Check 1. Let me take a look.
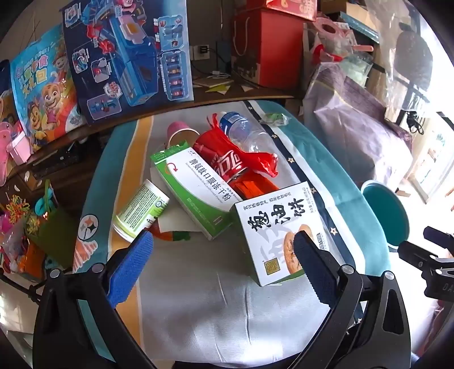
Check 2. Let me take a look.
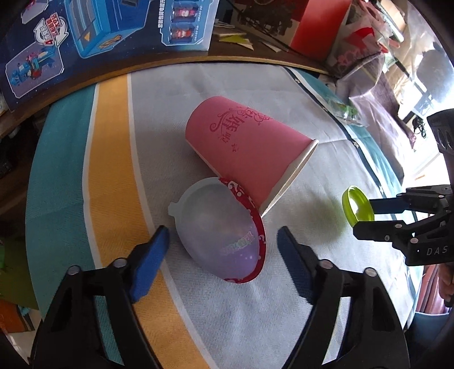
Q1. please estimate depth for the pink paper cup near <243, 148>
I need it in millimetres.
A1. Roughly 102 millimetres.

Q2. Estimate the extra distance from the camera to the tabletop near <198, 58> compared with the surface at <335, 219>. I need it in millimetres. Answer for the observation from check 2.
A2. The tabletop near <198, 58> is farther by 80 millimetres.

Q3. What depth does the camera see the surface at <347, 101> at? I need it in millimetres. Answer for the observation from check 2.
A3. Approximately 406 millimetres.

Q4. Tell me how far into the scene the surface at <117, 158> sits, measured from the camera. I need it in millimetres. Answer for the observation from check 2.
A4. Close to 141 millimetres.

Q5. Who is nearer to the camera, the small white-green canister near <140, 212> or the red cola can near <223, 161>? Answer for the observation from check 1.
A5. Going with the small white-green canister.

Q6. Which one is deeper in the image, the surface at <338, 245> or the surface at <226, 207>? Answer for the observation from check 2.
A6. The surface at <338, 245> is further.

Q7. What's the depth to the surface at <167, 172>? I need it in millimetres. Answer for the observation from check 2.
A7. That's 144 millimetres.

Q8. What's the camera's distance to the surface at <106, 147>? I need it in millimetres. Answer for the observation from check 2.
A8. About 143 millimetres from the camera.

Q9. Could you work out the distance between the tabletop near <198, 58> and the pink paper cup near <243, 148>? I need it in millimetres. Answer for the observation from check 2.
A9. Best guess: 238 millimetres.

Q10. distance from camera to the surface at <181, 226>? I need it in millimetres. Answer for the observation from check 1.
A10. The depth is 244 millimetres.

